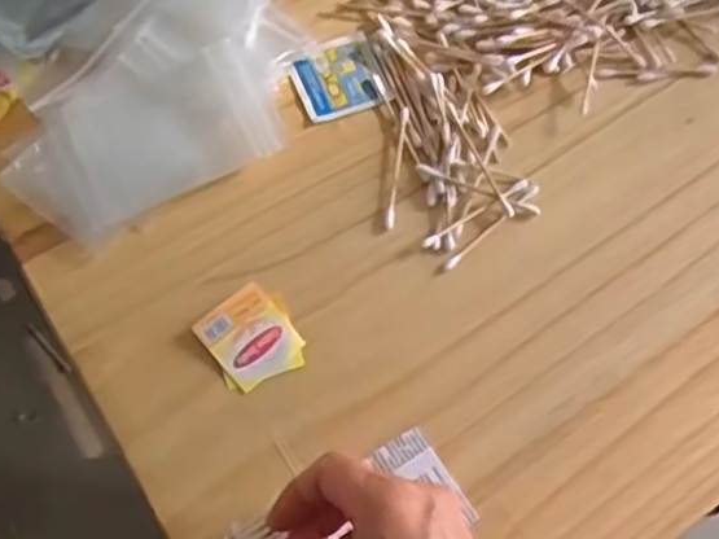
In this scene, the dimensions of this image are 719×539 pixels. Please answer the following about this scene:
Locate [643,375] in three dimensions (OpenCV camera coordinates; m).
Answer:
(0.143, 0.053, 0.429)

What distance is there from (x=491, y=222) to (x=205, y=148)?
15.6cm

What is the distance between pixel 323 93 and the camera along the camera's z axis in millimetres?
480

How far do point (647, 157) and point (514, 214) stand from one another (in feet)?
0.280

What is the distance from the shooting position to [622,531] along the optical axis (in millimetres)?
403

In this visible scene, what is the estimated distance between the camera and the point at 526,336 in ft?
1.431

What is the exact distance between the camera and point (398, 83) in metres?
0.483

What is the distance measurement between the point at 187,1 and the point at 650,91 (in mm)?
263

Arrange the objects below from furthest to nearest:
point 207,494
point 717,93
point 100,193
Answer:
point 717,93 → point 100,193 → point 207,494

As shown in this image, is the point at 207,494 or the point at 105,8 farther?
the point at 105,8

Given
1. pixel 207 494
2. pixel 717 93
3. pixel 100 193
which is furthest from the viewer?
pixel 717 93

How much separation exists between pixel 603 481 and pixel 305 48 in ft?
0.923

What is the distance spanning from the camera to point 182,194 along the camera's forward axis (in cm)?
45.2

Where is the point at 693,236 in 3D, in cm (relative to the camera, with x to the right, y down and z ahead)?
(18.1, -1.8, 46.1)

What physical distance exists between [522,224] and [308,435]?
158 mm

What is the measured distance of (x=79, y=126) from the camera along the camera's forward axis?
44.9cm

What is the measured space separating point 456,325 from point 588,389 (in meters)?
0.073

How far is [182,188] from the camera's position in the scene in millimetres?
451

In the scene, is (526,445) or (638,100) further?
(638,100)

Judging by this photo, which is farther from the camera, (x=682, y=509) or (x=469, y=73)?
(x=469, y=73)

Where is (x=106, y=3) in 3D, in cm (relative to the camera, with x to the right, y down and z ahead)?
(-13.4, -14.1, 45.8)

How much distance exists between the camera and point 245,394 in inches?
16.54

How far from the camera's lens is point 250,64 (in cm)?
45.2
